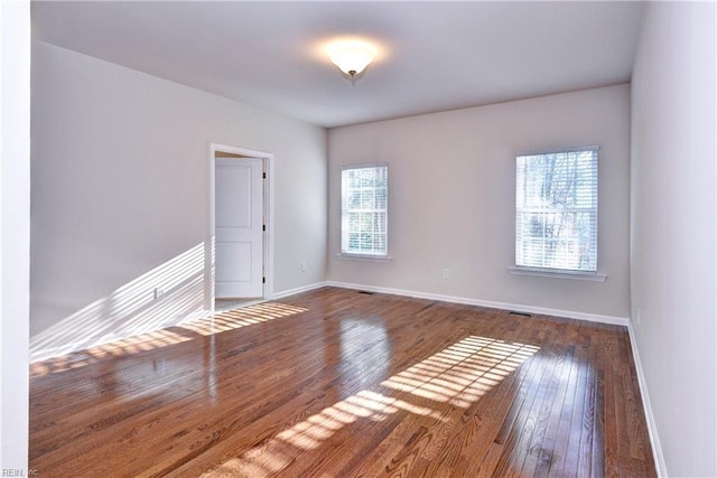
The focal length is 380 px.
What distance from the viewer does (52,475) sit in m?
1.75

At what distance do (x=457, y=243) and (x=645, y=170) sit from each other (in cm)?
278

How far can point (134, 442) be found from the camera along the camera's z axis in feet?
6.61

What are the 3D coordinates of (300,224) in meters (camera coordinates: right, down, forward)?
(-0.90, -0.23, 5.98)

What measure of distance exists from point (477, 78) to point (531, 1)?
1.44m

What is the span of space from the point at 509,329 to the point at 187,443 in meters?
3.28

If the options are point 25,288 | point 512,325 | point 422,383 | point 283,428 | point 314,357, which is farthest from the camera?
point 512,325

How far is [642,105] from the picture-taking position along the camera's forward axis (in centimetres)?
291

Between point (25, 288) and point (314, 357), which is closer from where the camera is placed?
point (25, 288)

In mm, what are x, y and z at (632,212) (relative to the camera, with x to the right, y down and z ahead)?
(2672, -262, 3746)

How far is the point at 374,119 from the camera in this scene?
5.79 m

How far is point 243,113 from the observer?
496 cm

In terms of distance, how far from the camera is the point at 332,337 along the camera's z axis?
3.80 metres

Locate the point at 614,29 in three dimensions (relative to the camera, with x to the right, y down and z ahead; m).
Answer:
(1.98, -1.62, 2.98)

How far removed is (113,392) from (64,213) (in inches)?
68.7

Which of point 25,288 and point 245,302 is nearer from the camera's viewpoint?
point 25,288

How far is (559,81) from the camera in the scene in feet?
13.5

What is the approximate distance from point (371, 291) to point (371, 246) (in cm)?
71

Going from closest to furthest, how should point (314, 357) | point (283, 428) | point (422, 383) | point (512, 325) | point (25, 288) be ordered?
point (25, 288), point (283, 428), point (422, 383), point (314, 357), point (512, 325)

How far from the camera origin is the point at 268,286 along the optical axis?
18.1ft

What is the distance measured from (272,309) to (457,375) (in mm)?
2769

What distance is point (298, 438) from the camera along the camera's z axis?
2.05 meters

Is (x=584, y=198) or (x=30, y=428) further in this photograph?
(x=584, y=198)
